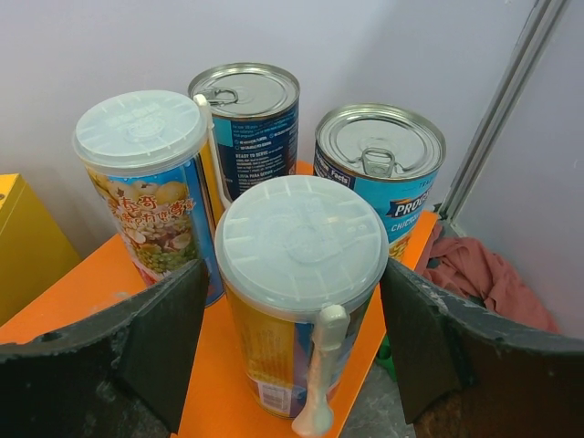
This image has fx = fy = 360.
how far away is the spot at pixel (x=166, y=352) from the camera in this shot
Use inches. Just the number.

4.0

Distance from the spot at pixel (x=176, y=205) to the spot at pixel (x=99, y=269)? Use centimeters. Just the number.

14.6

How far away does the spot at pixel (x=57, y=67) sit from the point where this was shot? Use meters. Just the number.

0.360

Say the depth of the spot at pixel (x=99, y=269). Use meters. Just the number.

0.286

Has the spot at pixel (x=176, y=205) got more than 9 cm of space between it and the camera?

Yes.

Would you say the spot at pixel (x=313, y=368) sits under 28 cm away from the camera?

Yes.

